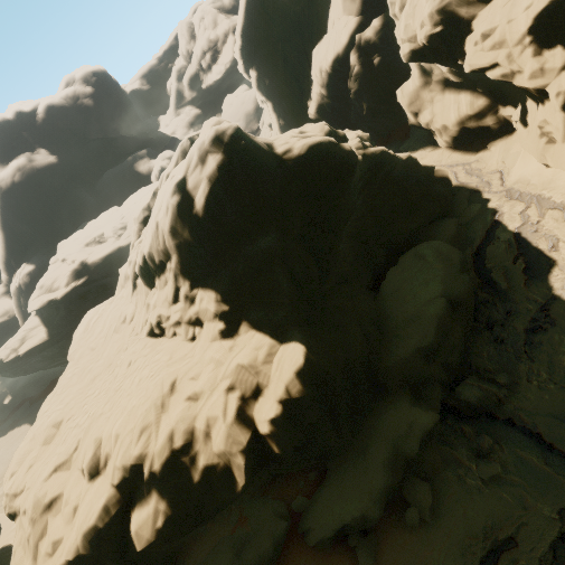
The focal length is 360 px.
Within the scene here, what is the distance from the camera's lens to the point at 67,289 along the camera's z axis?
44.0m

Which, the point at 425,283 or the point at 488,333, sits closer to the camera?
the point at 488,333

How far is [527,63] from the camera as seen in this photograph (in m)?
15.1

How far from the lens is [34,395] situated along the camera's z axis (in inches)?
2562

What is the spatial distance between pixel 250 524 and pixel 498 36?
21.4m

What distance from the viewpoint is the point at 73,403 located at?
17316 millimetres

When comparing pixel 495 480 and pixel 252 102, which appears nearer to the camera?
pixel 495 480

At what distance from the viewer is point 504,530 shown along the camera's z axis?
8.54m

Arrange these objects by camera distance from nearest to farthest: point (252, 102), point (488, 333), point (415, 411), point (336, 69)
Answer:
point (415, 411)
point (488, 333)
point (336, 69)
point (252, 102)

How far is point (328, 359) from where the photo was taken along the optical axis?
10.4 metres

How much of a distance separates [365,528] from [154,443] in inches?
261

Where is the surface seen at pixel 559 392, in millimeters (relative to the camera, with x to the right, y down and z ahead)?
(7810, 3110, 9984)

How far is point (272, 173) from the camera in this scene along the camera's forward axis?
1164 centimetres

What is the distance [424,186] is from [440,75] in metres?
8.66

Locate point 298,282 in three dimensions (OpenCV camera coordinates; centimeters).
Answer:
(53, 3, 1245)

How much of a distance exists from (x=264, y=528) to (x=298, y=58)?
40.7 m

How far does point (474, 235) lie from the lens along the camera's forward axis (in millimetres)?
17415

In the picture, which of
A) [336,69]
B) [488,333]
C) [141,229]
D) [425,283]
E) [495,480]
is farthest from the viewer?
[336,69]

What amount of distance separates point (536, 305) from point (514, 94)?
14.2m

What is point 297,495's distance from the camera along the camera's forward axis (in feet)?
37.2

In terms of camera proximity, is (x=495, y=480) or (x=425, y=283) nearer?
(x=495, y=480)

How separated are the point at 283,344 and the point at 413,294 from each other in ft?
20.2

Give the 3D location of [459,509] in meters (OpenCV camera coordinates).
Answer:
(4.77, 6.15, 9.37)
